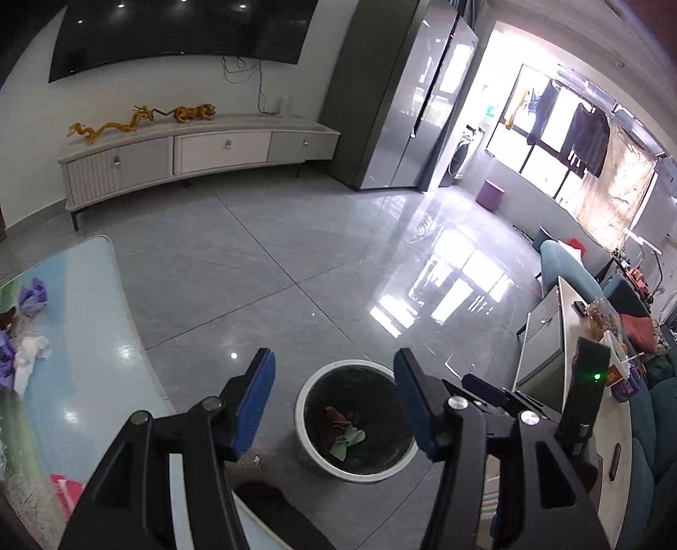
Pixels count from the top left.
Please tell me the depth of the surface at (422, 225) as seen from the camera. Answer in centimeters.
181.0 centimeters.
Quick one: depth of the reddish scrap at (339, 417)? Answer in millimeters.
548 millimeters.
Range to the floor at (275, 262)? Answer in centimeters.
107.1 centimeters.
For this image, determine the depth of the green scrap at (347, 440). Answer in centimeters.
52.4 centimeters.
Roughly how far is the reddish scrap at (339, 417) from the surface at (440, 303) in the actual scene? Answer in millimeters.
849 millimeters.
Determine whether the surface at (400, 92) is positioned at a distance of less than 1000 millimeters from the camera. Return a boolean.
False
